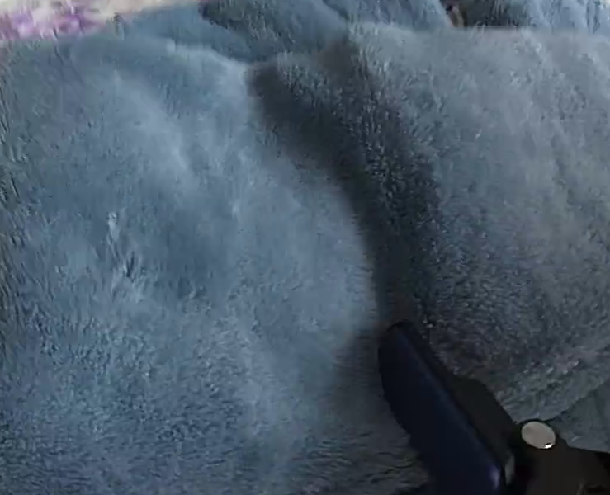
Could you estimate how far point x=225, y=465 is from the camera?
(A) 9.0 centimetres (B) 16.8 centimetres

A

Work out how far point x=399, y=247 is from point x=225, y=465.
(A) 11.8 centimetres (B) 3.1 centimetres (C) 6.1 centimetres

C

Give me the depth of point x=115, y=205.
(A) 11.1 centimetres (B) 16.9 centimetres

A

